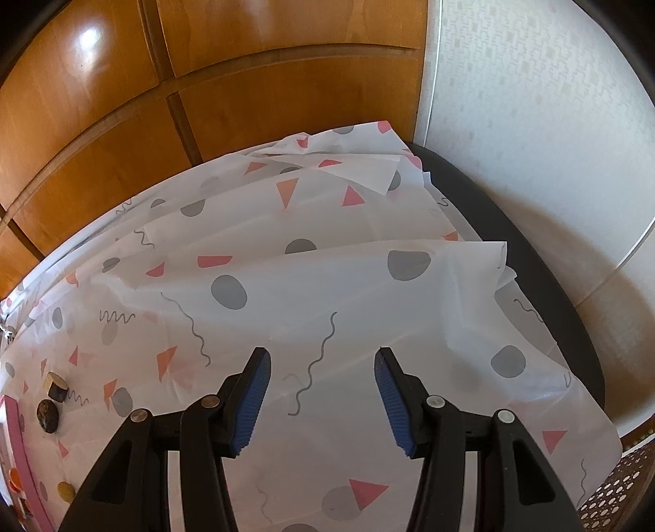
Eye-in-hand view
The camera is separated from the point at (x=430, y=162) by 34 centimeters.
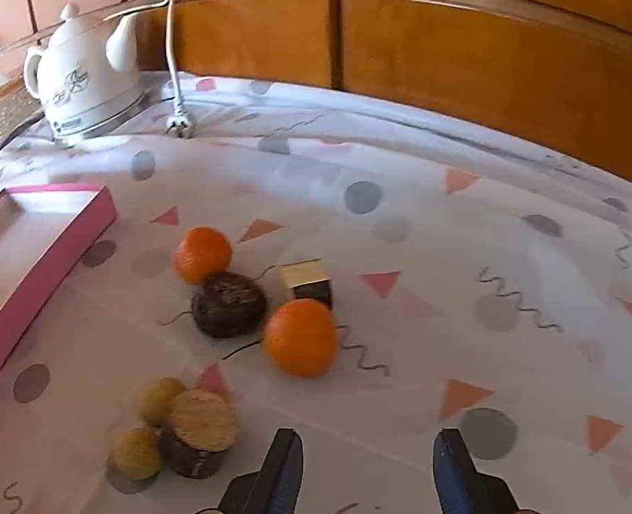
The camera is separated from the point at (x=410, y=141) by 38 centimeters.
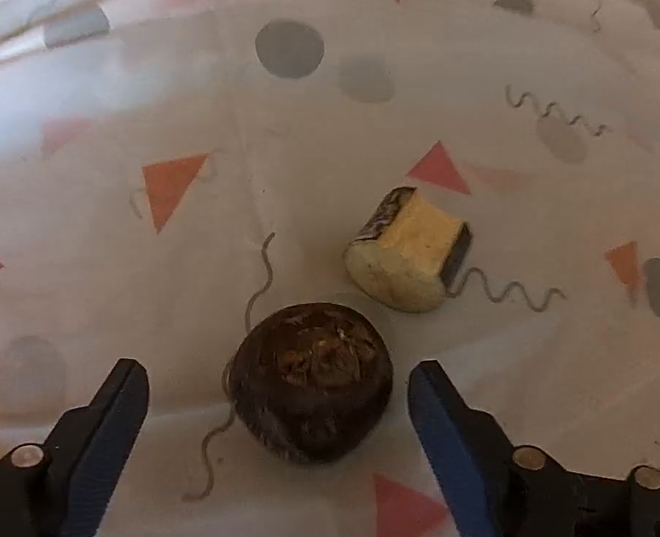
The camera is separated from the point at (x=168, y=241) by 14 centimeters.
